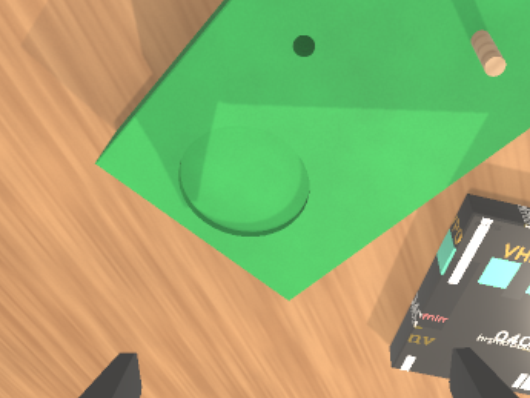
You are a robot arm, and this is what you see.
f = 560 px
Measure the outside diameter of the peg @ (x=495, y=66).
about 0.005 m
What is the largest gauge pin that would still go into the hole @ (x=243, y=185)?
about 0.046 m
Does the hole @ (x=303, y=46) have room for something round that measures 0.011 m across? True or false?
false
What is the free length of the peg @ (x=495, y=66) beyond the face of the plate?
about 0.020 m
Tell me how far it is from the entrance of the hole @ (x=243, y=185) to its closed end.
about 0.003 m
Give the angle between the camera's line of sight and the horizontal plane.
about 54 degrees
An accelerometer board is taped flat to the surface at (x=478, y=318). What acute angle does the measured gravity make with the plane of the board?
about 90 degrees
